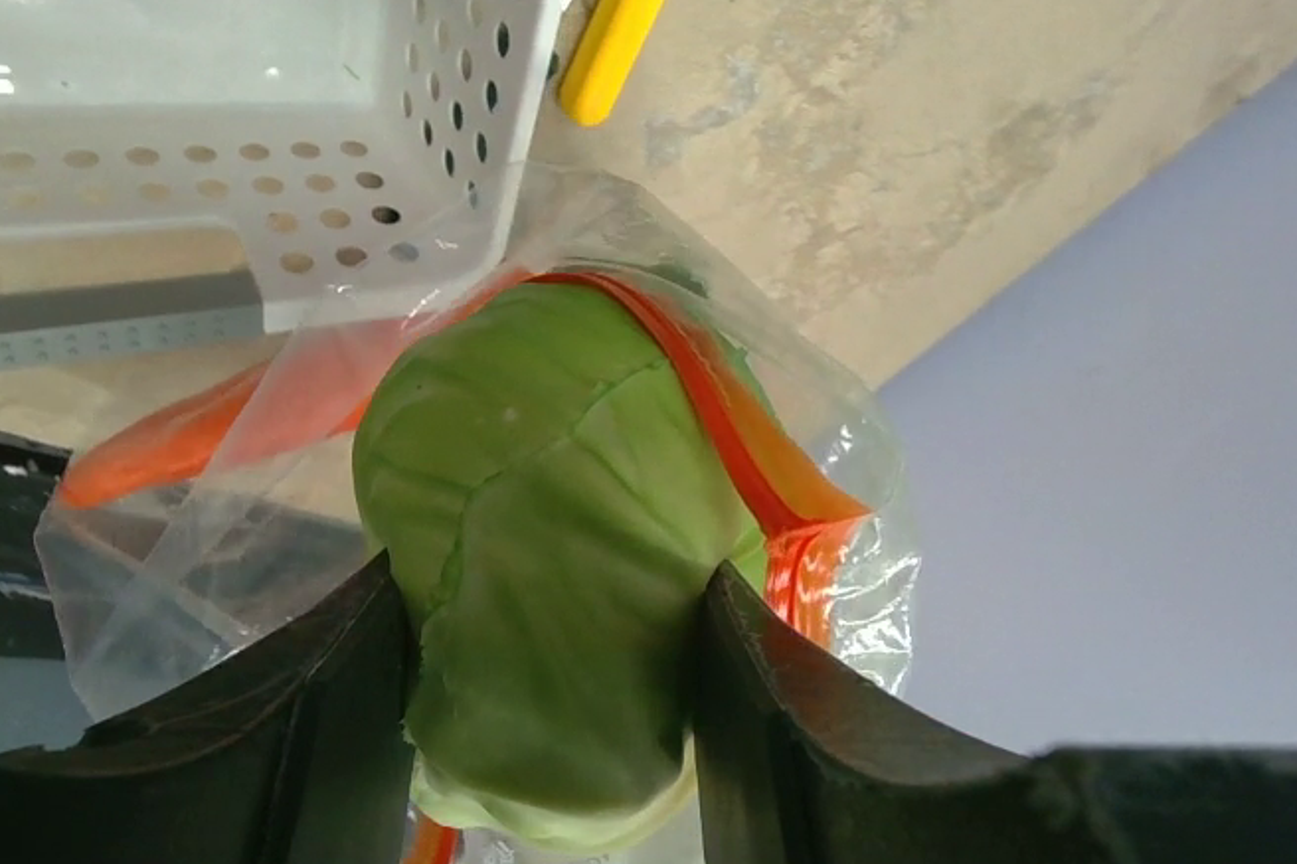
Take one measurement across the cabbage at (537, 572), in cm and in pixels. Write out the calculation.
True size: about 5.4 cm
Edges: (406, 598), (757, 530)
Size in the image = sqrt((757 - 406)^2 + (598 - 530)^2) = 358 px
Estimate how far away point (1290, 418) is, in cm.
57.2
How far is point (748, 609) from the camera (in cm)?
10.8
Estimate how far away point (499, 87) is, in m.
0.210
